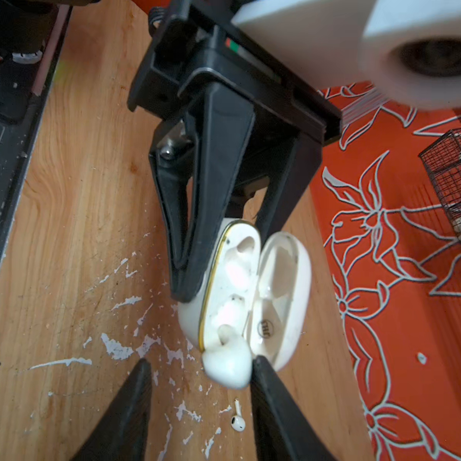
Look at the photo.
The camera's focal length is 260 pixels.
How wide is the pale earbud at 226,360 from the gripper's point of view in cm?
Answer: 1.4 cm
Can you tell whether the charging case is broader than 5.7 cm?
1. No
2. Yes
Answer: 1
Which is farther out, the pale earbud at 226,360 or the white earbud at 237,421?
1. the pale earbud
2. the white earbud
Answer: 2
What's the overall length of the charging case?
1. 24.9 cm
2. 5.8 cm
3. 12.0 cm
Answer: 2
